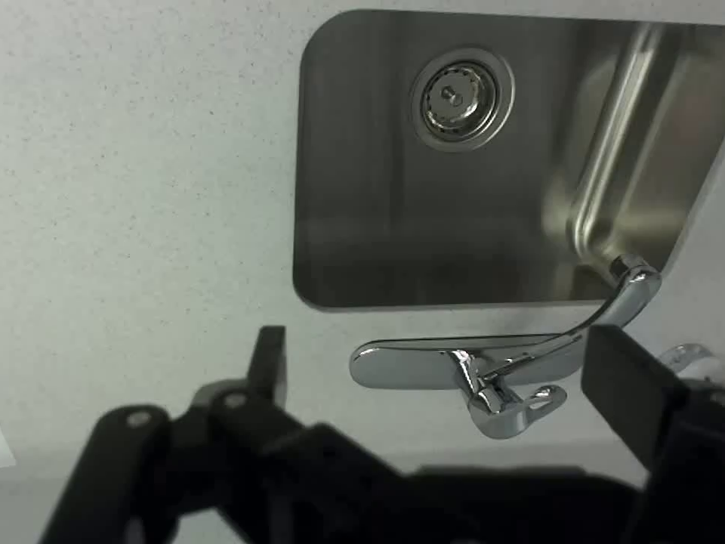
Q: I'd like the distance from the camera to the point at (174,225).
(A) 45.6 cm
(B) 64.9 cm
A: (A) 45.6 cm
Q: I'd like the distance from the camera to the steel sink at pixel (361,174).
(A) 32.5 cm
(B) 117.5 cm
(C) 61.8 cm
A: (C) 61.8 cm
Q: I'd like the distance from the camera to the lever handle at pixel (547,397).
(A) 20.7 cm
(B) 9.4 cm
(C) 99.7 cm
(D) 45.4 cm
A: (D) 45.4 cm
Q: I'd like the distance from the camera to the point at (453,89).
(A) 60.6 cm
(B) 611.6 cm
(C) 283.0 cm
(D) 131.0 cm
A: (A) 60.6 cm
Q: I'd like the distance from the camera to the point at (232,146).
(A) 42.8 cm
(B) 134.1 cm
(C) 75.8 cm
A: (A) 42.8 cm
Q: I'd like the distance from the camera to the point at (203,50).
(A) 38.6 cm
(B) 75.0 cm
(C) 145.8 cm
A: (A) 38.6 cm
